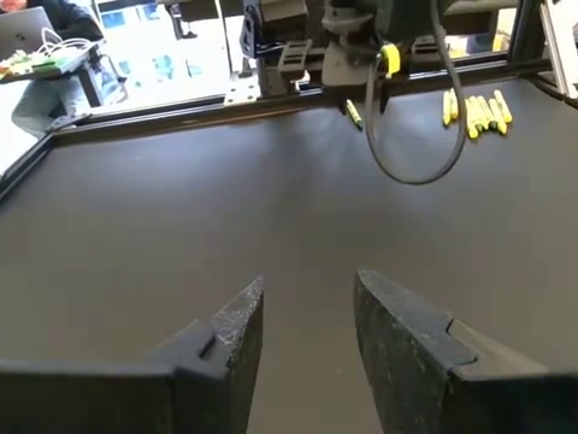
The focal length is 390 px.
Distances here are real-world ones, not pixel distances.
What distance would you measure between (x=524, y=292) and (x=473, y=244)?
0.054 meters

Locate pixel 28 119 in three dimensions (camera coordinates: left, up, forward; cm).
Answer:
(159.9, 59.5, 227.6)

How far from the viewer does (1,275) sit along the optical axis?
1.114ft

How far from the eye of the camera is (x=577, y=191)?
35.2 cm

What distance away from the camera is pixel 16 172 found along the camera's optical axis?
0.491m

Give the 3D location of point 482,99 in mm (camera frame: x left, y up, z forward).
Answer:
(-244, 149, 510)

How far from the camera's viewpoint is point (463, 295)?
271mm

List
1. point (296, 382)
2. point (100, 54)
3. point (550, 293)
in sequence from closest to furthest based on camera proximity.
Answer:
point (296, 382)
point (550, 293)
point (100, 54)

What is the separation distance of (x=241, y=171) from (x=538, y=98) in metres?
0.388

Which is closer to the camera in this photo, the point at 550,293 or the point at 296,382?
the point at 296,382

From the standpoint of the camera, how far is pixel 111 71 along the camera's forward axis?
213.2cm

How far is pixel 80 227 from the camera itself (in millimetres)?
391

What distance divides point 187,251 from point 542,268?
0.275 m

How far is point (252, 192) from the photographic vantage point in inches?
16.10

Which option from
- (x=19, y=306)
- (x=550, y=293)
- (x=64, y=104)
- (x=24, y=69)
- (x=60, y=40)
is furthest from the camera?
(x=64, y=104)

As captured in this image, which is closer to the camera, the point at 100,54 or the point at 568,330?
the point at 568,330

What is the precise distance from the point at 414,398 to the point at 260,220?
0.997 ft

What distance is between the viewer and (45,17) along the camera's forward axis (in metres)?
1.724

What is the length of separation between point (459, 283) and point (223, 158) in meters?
0.306

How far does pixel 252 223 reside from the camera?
1.198ft

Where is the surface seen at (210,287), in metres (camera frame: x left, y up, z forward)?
(0.062, -0.055, 0.302)

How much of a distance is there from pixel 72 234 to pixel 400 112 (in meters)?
0.421

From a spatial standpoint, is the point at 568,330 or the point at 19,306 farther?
the point at 19,306
